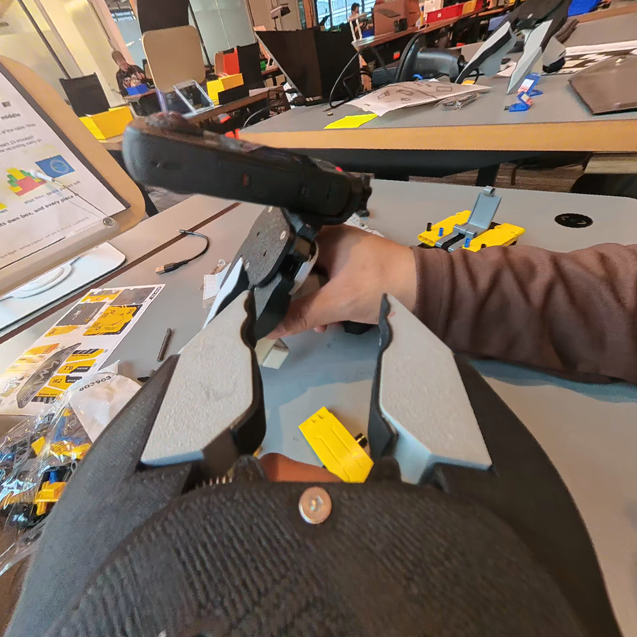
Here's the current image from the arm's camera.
How far does the spot at pixel [476, 335] lie from the point of view of this shot, in millimetres? Tell me briefly.
The z-distance from the camera to the spot at pixel [476, 335] is 188 mm.
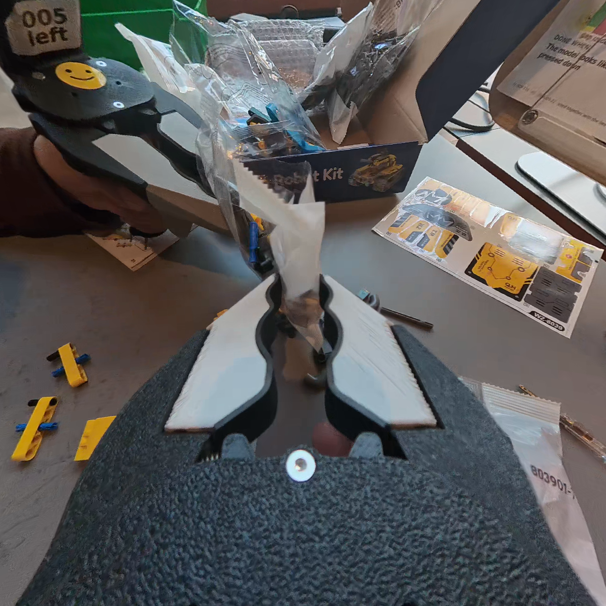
How far does the spot at pixel [473, 78] lie from the point of view of this shot, in millimetres? Tell me briefly.
The z-distance from the camera to the spot at pixel [473, 78] is 217 mm.
